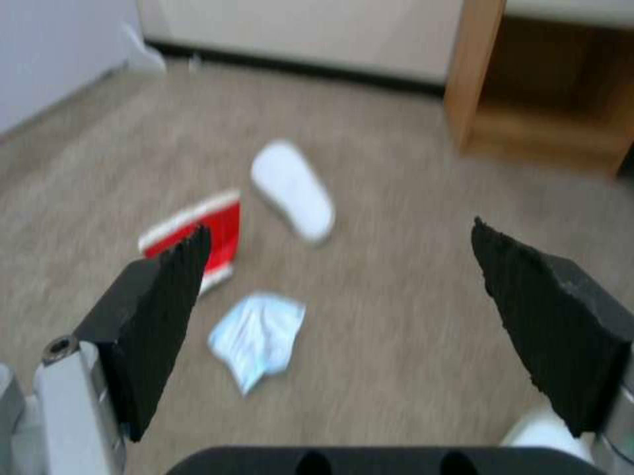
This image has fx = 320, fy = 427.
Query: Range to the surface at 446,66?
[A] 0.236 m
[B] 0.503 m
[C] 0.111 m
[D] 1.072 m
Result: D
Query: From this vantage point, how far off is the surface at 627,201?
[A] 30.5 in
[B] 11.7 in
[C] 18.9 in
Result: A
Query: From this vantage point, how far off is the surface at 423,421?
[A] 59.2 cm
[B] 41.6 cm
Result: B
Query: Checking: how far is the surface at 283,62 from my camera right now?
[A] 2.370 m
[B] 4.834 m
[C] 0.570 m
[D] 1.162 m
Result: D
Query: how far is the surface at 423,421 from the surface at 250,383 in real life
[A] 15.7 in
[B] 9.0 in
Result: B
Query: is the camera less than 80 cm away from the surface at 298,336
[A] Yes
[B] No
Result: A
